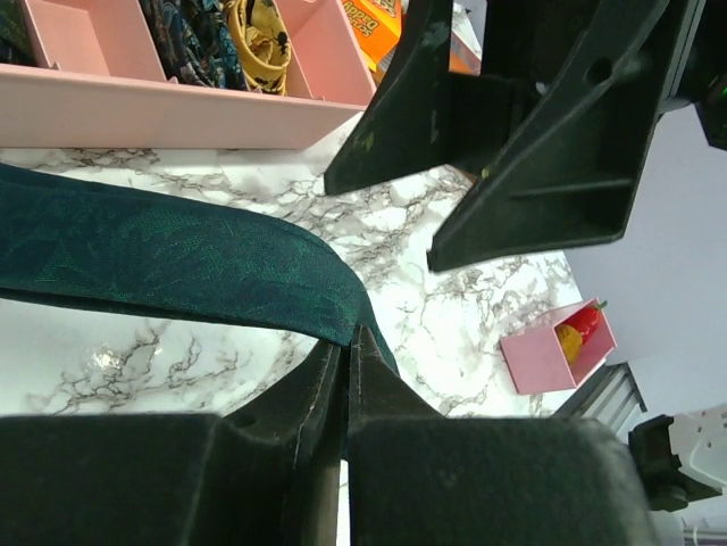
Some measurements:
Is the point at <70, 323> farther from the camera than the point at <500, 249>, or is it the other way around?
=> the point at <70, 323>
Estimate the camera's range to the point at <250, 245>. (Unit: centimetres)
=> about 12.2 cm
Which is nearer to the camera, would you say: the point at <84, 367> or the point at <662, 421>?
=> the point at <84, 367>
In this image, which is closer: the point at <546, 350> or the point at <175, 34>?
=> the point at <175, 34>
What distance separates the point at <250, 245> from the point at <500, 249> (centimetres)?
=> about 9.3 cm
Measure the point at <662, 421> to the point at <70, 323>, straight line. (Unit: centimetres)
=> about 58.0 cm
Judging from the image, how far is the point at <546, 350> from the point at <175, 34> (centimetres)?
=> about 46.1 cm
